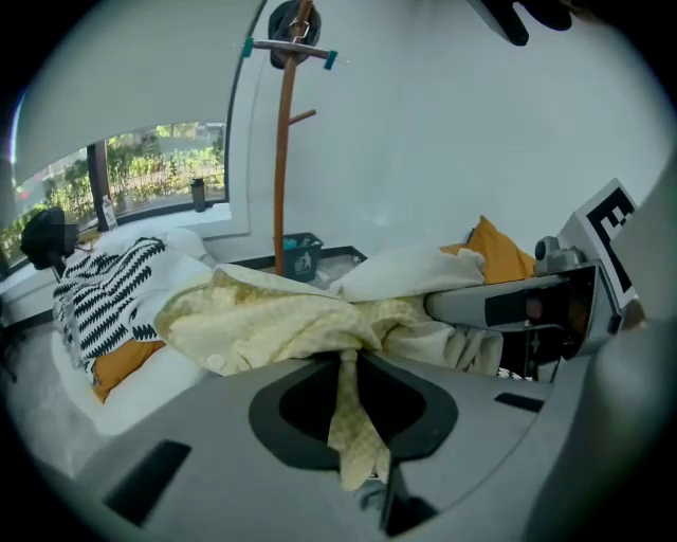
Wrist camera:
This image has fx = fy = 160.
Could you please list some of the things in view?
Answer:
Coat stand, cap, bin, cushions, blanket, window, garment
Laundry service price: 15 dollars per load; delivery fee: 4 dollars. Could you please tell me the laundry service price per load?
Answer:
15 dollars
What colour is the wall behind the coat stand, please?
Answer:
White
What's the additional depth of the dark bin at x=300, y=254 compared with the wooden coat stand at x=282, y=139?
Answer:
~0.513 m
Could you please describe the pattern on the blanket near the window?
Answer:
It has black zigzag-like stripes on a white background.
